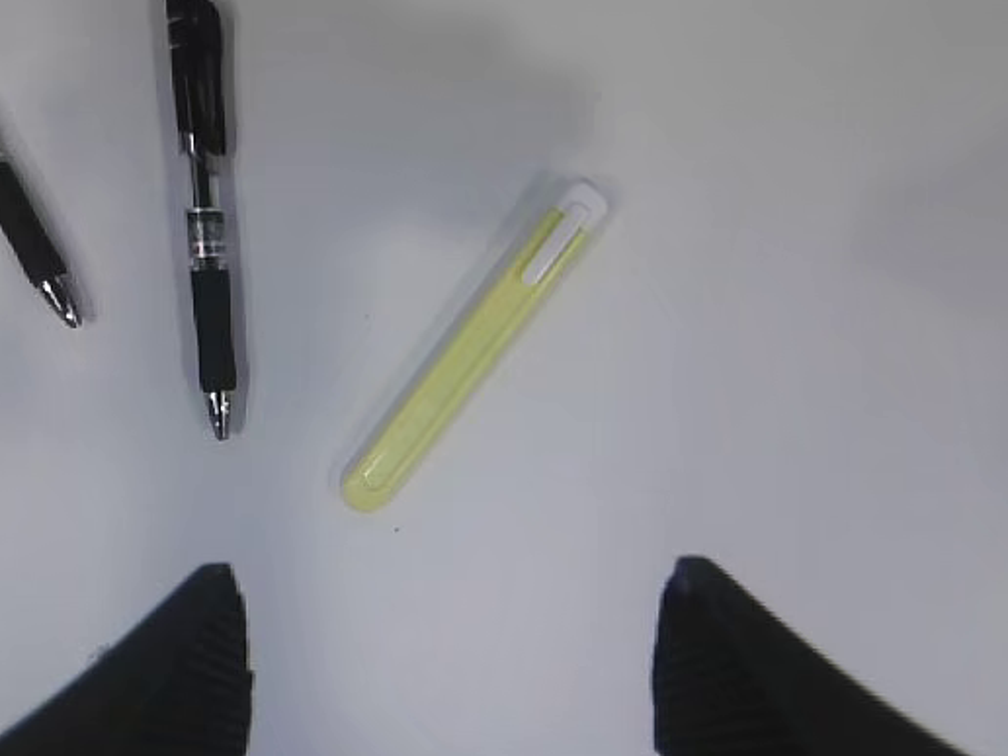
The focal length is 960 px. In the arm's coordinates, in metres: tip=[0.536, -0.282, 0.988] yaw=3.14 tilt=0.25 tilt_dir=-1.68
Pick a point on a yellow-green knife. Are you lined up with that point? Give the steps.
Yellow-green knife: pixel (473, 346)
Going straight down, the gripper lands at: (420, 360)
Offset right in the image ≈ 0.017 m
Offset up in the image ≈ 0.005 m
Image right, in the arm's axes = (cos(yaw), sin(yaw)) = (cos(3.14), sin(3.14)) = (-1.000, 0.002)
Image up, in the arm's axes = (-sin(yaw), cos(yaw)) = (-0.002, -1.000)
Move = offset right × image right + offset up × image up = 0.017 × (-1.000, 0.002) + 0.005 × (-0.002, -1.000) = (-0.017, -0.005) m
New position = tip + move = (0.536, -0.282) + (-0.017, -0.005) = (0.519, -0.287) m
Distance to move = √((-0.017)² + (-0.005)²) = 0.018 m
Lined up (within 0.02 m)? 0.018 < 0.02, so yes
